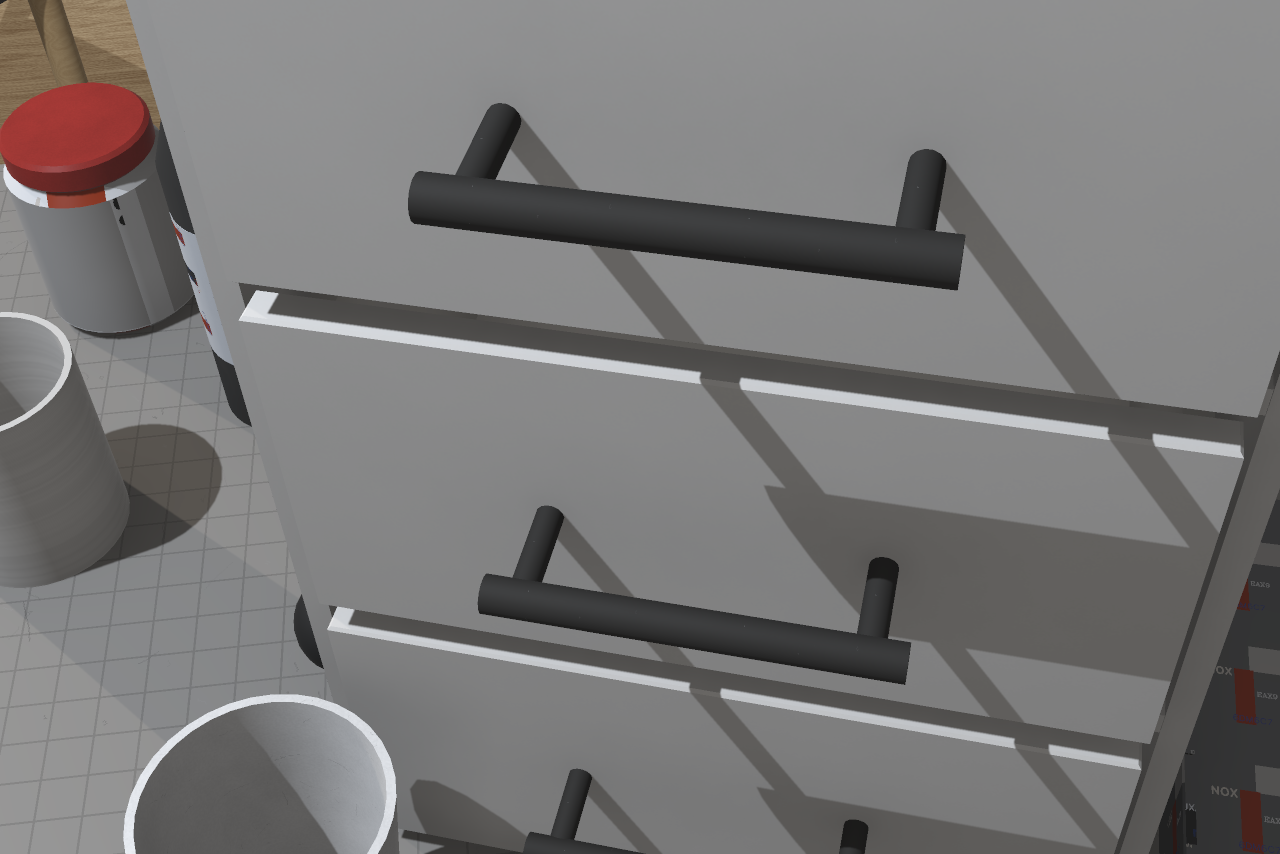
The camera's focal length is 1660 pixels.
**Please determine how far apart point (23, 786) and the jar at (95, 206) are.**
0.267 m.

**Check whether the jar at (95, 206) lies at a greater depth than point (835, 494). (yes/no)**
Yes.

**Which of the two, point (107, 398) or point (1183, 451), is further from the camera?**
Point (107, 398).

**What's farther from the viewpoint: point (595, 357) or point (23, 786)?**
Point (23, 786).

**By how much does the camera's distance to point (188, 224) exceed its distance to point (394, 760)?**
0.111 m.

